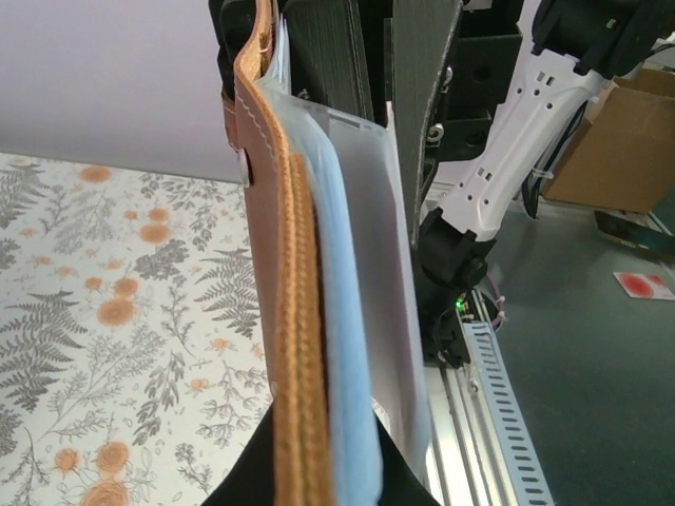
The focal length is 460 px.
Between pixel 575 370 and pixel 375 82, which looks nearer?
pixel 375 82

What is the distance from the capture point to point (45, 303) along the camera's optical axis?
515mm

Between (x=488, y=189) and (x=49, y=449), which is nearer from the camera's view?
(x=49, y=449)

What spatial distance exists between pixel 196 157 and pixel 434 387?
0.56 m

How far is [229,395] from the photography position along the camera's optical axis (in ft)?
1.58

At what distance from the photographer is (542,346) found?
62.4 centimetres

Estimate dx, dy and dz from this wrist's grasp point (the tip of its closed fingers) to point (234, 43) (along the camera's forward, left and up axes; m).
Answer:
(0.047, 0.030, 0.100)

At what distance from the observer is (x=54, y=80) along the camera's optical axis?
70.1cm

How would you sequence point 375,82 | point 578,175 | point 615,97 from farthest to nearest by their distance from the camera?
point 578,175 > point 615,97 > point 375,82

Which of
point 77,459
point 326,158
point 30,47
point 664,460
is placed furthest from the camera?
point 30,47

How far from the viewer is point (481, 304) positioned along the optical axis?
2.104 ft

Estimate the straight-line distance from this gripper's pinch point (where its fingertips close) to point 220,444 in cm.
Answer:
39.5

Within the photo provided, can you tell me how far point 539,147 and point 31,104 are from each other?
767 mm

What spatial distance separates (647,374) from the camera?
62.5 centimetres

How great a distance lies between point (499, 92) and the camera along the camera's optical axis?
16.6cm

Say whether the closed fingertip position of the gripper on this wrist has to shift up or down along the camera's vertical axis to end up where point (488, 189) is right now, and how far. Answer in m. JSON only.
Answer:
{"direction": "up", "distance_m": 0.101}

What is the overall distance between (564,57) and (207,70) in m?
0.51

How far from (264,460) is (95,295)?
1.812 ft

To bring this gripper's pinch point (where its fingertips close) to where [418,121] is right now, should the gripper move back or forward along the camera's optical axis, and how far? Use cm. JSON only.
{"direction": "forward", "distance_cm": 2.1}

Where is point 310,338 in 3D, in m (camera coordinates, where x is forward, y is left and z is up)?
(0.066, 0.004, -0.012)

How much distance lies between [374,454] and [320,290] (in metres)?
0.03

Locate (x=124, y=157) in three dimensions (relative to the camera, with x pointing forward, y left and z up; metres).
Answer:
(0.798, 0.383, 0.172)

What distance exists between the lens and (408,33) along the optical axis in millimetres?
122

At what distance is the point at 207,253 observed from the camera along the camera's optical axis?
62.7 centimetres

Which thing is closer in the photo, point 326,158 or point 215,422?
point 326,158

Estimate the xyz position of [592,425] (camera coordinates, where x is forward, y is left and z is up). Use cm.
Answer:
(54.6, -29.7, -20.2)

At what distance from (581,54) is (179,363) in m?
0.50
